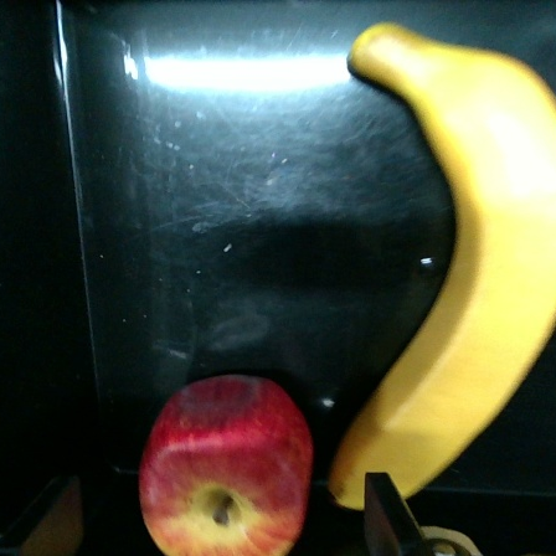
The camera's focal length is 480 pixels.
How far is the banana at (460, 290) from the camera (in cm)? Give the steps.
Physical size ≈ 15.0 cm
Edge pixels: (452, 461), (472, 49)
Size in the image = √((472 − 452)² + (461 − 49)²) = 412 px
Depth = focal length × physical size ÷ size in the image = 480 × 15.0 ÷ 412 = 17.5 cm
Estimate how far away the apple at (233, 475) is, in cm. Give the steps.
Physical size ≈ 6.3 cm
Edge pixels: (139, 475), (310, 475)
Size in the image = 310 − 139 = 171 px
Depth = focal length × physical size ÷ size in the image = 480 × 6.3 ÷ 171 = 17.7 cm
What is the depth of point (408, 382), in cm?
18.8
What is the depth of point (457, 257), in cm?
18.1
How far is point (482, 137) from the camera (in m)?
0.15
